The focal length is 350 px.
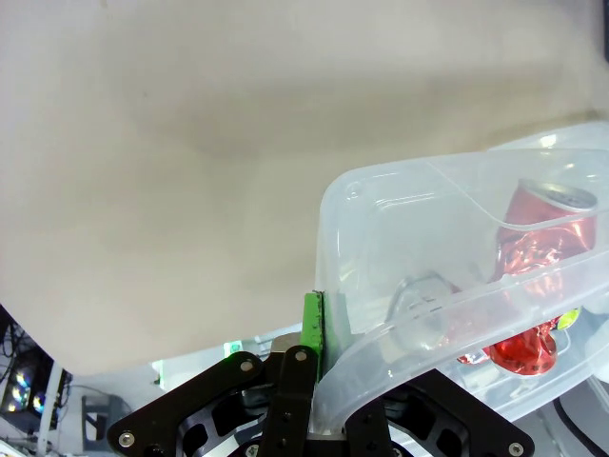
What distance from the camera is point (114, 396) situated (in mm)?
1899

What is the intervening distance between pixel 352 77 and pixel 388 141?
0.257 feet

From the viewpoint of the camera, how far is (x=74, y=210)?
0.983 feet

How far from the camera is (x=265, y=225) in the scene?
0.361m

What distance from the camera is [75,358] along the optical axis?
42.2 cm

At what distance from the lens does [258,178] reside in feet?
1.080

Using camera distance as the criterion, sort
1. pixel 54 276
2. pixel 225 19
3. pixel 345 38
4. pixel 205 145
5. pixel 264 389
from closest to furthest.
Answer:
pixel 264 389, pixel 225 19, pixel 345 38, pixel 205 145, pixel 54 276

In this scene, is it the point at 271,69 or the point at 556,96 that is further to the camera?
the point at 556,96

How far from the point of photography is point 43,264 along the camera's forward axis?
0.323 meters

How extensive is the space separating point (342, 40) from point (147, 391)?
228.3cm

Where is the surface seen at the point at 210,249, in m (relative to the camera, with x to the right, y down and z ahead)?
(-0.101, 0.018, 0.364)

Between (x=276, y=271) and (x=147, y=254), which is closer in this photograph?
(x=147, y=254)

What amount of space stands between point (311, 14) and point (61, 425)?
233.2 cm

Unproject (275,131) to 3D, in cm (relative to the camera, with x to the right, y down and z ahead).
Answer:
(-2.6, -9.3, 30.5)

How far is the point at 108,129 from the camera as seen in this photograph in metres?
0.266

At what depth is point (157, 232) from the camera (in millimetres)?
337

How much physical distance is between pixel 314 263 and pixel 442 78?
9.90 inches

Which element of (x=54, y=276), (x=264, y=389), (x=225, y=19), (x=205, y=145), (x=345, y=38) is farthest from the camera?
(x=54, y=276)

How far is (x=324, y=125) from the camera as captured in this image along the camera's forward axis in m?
0.311

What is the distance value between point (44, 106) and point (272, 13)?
0.722 feet

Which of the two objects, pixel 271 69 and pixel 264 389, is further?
pixel 271 69

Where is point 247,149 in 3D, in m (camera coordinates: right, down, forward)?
(-0.052, -0.077, 0.310)

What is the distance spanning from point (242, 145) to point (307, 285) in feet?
0.650
